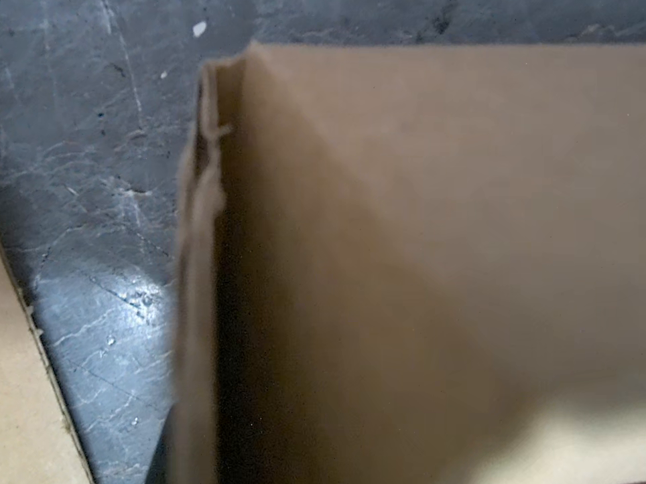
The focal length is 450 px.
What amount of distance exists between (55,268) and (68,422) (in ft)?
0.14

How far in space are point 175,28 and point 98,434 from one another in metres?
0.11

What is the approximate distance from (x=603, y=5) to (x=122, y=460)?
0.557 feet

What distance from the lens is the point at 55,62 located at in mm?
79

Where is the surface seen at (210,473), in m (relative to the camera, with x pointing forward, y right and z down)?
(0.077, -0.019, 0.035)

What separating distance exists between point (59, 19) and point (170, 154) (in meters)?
0.04

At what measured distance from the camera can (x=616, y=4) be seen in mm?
124

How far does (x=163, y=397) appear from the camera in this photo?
12.7 cm

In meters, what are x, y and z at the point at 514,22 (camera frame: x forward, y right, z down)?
(0.115, 0.044, -0.049)

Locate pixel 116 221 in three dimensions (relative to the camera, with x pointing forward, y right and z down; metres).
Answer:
(0.099, -0.049, -0.004)

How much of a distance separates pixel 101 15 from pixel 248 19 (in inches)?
1.21

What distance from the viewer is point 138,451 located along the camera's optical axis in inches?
5.23

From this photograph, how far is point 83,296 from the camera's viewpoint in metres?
0.10

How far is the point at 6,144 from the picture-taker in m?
0.08

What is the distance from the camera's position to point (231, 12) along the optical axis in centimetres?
8.8

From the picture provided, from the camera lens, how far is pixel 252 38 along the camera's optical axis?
0.09 m

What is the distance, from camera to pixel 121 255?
0.339 ft
